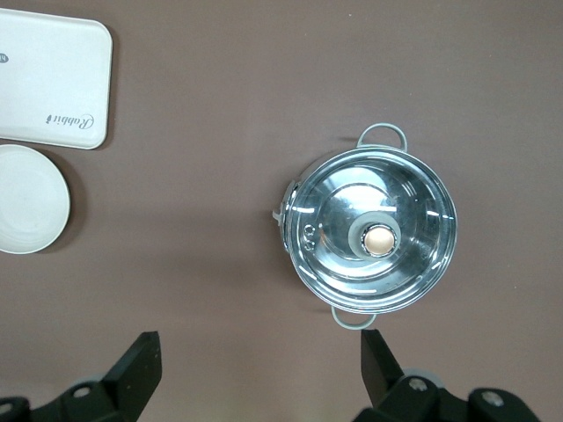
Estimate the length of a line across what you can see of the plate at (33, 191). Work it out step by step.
Actual size ~ 18.4 cm
Edge pixels: (35, 151), (35, 251)
Apparent size = 251 - 151 = 100 px
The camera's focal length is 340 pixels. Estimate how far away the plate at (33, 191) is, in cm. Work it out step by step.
Depth = focal length * actual size / apparent size = 340 * 18.4 / 100 = 62.6 cm
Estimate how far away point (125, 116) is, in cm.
60.9
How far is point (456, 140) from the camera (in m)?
0.593
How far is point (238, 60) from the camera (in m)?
0.591
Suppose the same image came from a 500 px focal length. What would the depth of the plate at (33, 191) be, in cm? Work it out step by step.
Depth = focal length * actual size / apparent size = 500 * 18.4 / 100 = 92.0 cm
